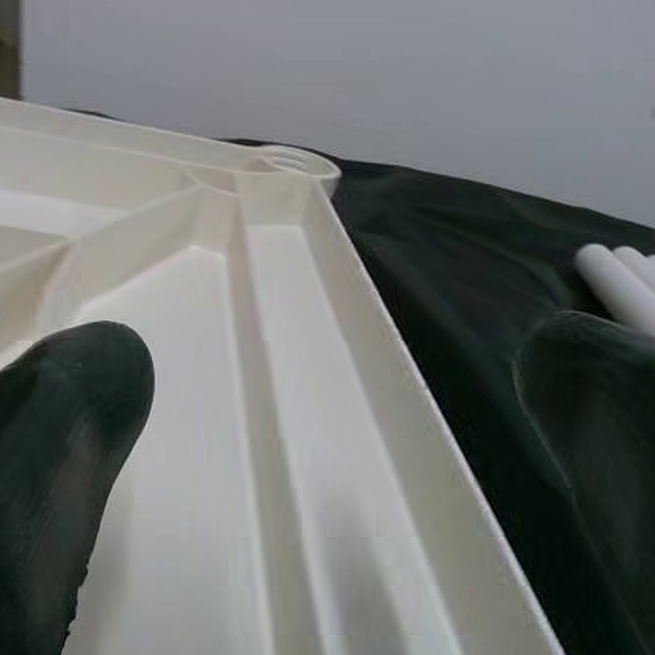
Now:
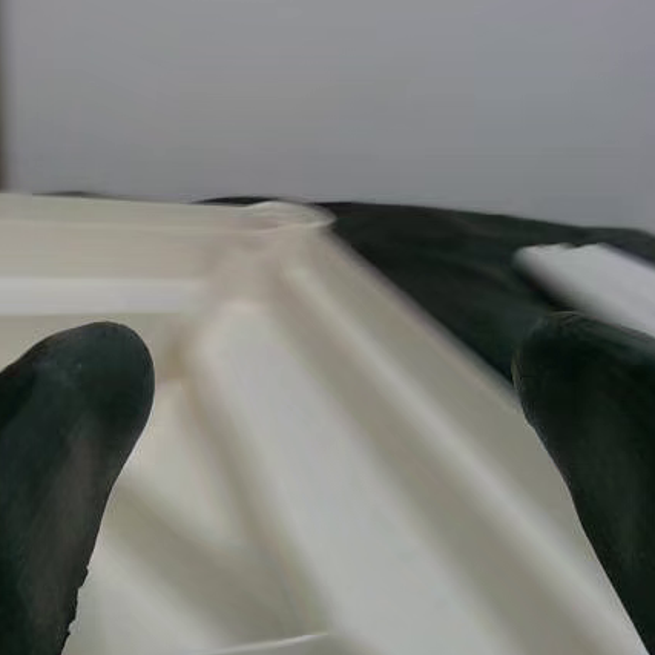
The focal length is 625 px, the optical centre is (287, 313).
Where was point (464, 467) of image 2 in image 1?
[382, 514]
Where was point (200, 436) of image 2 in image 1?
hidden
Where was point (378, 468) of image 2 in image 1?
[264, 491]
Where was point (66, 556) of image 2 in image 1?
on the gripper
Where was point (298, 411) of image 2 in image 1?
[199, 393]
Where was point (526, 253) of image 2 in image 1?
[593, 254]
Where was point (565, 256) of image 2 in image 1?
[634, 262]
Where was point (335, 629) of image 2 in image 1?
out of view
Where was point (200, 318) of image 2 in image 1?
[135, 258]
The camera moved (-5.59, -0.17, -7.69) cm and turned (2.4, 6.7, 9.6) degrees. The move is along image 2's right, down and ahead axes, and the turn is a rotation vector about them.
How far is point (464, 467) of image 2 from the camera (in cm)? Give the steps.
Same point in image 1: (382, 514)
Lens distortion: small
With the camera's turn undone = (382, 514) rotated by (-2.4, -6.7, -9.6) degrees = (344, 527)
Disparity in x = 344 - 464 = -120 px
Pixels from centre = 344 - 287 = 57 px
Depth = (focal length · move right - pixels from centre · move ahead) / disparity = (625 · (-5.59) - 57 · (-7.69)) / (-120) = (-3493.75 - (-438.33)) / (-120) = -3055.42 / (-120) = 25.5 cm
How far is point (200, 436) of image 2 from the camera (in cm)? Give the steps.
Same point in image 1: hidden, so can't triangulate
Estimated depth ≈ 26.3 cm
